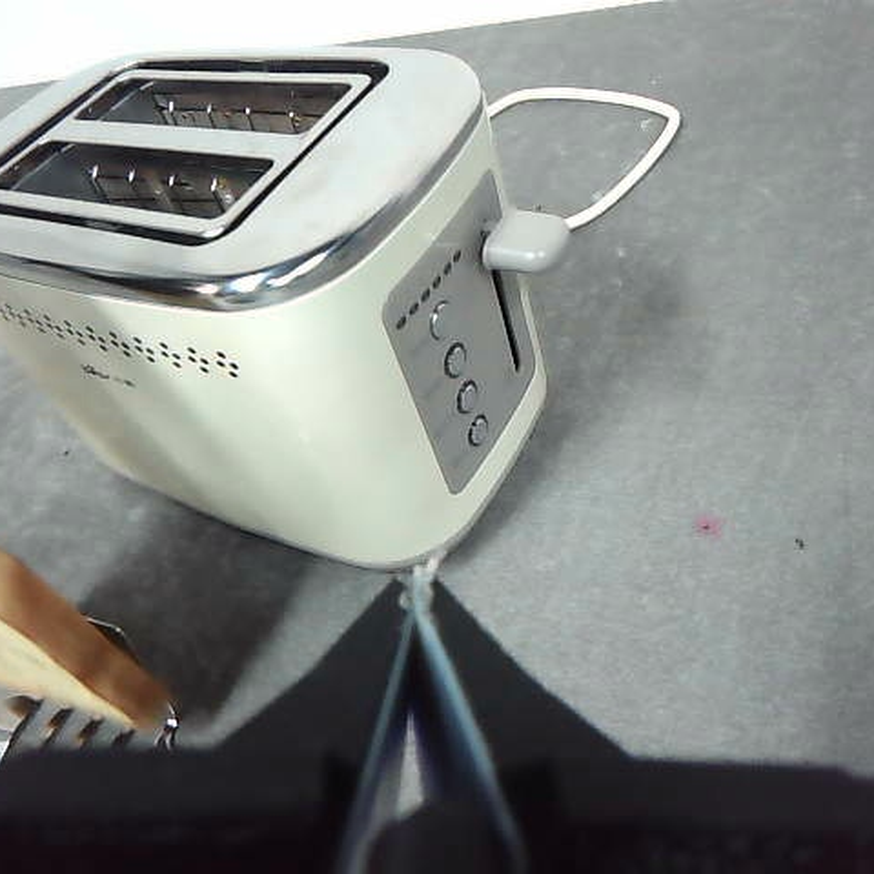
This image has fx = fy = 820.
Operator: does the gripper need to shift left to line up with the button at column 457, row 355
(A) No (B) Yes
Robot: (A) No
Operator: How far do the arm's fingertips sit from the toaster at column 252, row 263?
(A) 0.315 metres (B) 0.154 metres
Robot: (B) 0.154 metres
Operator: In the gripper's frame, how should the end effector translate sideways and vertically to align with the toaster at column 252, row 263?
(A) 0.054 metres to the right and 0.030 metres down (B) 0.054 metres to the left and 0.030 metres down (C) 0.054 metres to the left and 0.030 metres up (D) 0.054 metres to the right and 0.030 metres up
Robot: (C) 0.054 metres to the left and 0.030 metres up
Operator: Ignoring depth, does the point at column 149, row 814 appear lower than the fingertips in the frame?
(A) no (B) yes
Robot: (B) yes
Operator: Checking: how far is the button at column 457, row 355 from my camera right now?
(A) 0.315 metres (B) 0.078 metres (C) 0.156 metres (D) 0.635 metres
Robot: (A) 0.315 metres
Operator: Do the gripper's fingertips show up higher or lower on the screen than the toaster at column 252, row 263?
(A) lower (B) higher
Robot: (A) lower
